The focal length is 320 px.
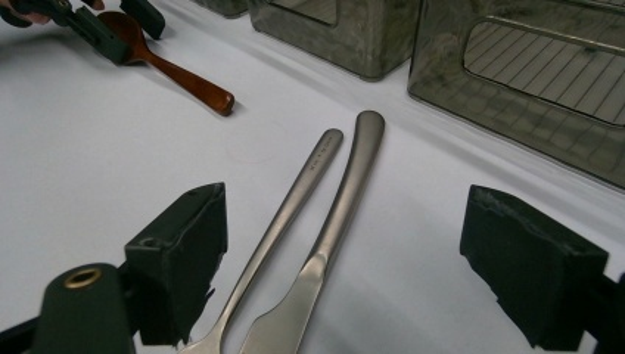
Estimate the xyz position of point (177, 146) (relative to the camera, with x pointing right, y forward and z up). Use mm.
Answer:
(-85, 203, 19)

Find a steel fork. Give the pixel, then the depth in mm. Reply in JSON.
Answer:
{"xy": [295, 195], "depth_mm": 168}

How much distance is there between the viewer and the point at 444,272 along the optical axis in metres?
0.135

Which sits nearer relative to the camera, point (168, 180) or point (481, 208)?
point (481, 208)

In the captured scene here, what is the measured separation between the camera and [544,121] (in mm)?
162

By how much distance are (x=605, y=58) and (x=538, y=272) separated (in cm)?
24.9

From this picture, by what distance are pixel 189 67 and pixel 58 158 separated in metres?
0.118

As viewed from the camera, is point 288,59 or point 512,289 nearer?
point 512,289

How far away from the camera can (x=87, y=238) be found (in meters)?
0.162

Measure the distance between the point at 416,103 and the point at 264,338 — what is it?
16.5cm

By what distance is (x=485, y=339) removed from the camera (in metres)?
0.117

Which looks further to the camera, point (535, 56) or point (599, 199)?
point (535, 56)

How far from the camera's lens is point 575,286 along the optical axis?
6.3 centimetres

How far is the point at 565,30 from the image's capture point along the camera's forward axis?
135 mm

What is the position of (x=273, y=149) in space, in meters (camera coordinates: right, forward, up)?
(-0.023, 0.193, 0.016)

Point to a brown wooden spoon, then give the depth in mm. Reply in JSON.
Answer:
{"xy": [173, 70], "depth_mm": 252}

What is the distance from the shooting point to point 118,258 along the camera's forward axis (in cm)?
15.1

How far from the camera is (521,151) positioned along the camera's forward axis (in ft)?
0.576

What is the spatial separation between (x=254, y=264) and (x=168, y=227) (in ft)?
0.272
